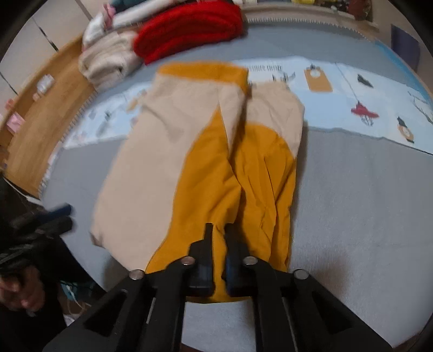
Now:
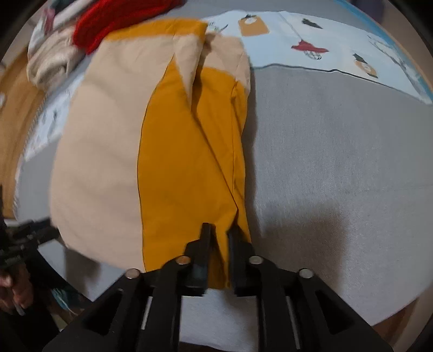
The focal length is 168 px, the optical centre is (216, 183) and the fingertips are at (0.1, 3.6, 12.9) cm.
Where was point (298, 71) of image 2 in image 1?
[356, 138]
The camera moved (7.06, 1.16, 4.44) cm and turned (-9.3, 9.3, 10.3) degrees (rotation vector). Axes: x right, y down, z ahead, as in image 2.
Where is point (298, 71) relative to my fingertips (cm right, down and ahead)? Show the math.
Match in image 1: (356, 138)
Lens distortion: too large to triangulate
Depth ≈ 19.2 cm
Right of the camera ≈ 12.5 cm
Down from the camera ≈ -17.2 cm
Offset = (right, down, depth) - fingertips = (12.5, -17.2, 19.2) - (0.1, 3.6, 12.9) = (12.4, -20.8, 6.3) cm
Would closing now pinch that exact spot? no
